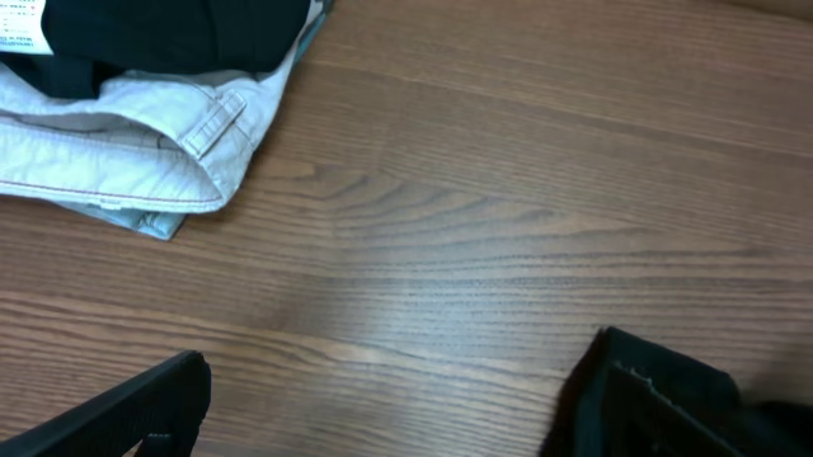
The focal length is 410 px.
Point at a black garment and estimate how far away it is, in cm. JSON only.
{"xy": [179, 37], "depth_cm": 21.6}
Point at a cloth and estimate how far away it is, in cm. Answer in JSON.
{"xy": [145, 150], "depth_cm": 24.1}
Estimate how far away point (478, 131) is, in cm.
33.6
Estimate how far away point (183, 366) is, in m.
0.085
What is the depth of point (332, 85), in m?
0.330
